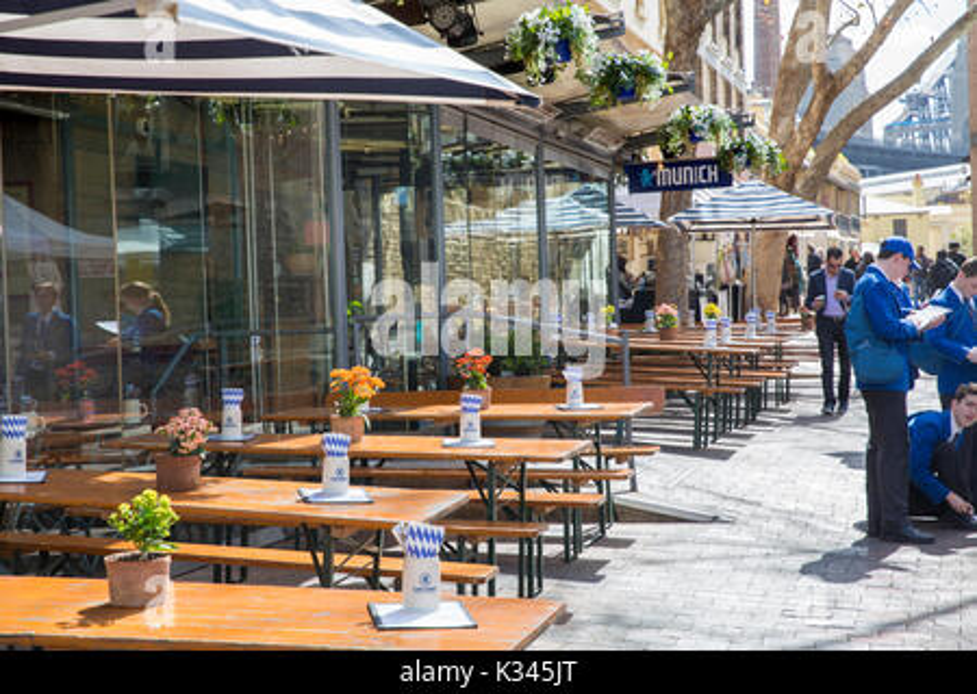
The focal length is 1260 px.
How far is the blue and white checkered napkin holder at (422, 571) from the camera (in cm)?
357.1
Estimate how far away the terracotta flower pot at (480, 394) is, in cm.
860.2
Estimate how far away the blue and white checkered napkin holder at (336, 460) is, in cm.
541.4
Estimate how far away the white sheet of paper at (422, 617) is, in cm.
348.0
